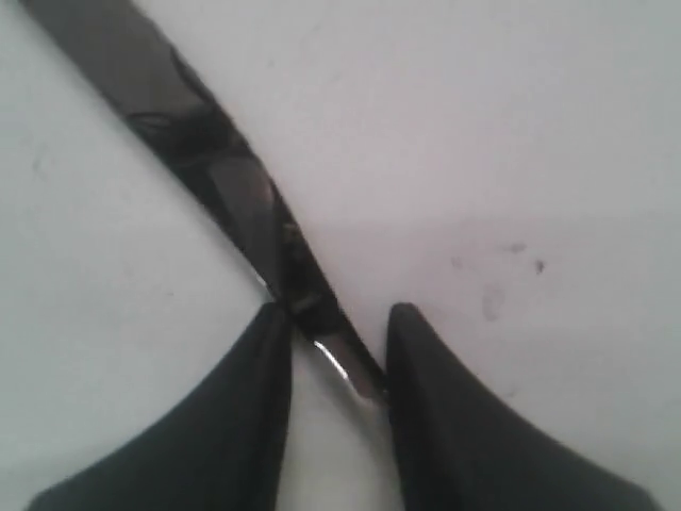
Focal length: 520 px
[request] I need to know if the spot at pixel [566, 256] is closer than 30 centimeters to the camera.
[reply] Yes
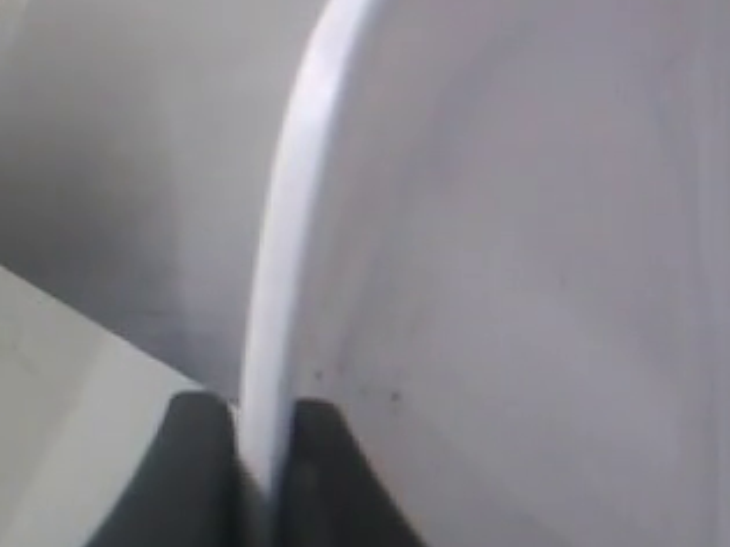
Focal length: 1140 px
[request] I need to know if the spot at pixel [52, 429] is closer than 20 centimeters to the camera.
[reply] No
